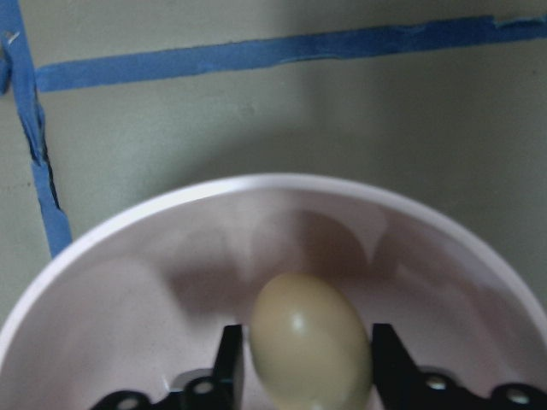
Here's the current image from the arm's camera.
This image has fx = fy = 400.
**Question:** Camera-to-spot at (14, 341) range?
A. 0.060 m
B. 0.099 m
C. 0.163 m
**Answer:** C

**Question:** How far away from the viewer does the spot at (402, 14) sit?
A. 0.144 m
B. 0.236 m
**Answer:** A

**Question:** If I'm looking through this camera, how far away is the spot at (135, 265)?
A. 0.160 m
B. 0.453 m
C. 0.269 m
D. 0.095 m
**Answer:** A

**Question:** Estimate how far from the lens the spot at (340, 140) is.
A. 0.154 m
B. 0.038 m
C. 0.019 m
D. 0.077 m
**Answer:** A

